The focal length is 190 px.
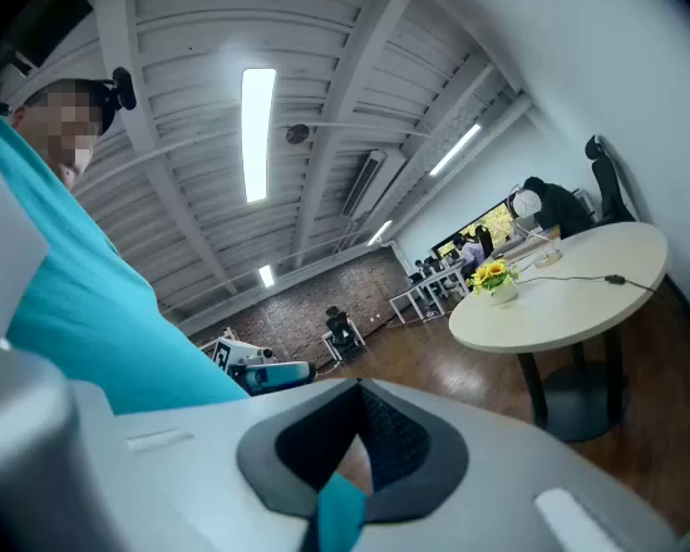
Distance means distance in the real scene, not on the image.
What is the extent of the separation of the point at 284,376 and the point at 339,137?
2.484 metres

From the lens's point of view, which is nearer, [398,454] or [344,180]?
[398,454]

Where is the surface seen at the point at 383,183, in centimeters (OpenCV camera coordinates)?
(67.7, -170.0, 323.5)

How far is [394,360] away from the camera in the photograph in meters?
2.668

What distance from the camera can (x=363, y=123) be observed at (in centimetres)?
211.9

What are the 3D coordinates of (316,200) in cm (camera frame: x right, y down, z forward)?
(-45.8, -120.3, 290.1)

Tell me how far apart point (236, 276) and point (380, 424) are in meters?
4.590

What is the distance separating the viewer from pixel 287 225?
355.5cm

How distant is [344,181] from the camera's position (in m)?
3.139

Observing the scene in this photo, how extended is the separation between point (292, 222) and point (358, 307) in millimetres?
2640

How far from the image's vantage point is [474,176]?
342.9 cm

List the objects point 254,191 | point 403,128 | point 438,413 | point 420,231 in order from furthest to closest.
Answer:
1. point 420,231
2. point 403,128
3. point 254,191
4. point 438,413

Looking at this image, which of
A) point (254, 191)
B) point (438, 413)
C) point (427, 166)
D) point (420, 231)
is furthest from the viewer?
point (420, 231)

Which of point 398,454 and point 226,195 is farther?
point 226,195

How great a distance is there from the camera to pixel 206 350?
3.628 m

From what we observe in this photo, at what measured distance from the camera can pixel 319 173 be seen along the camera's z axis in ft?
7.894

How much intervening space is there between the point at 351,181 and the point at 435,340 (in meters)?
3.014

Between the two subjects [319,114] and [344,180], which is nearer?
[319,114]

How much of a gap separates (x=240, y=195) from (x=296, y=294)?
2896 millimetres

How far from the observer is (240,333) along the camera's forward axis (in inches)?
168.24

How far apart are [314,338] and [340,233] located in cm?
269.0

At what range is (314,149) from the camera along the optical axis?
2.212 meters

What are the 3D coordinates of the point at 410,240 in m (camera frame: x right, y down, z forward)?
(1.787, -0.993, 4.926)
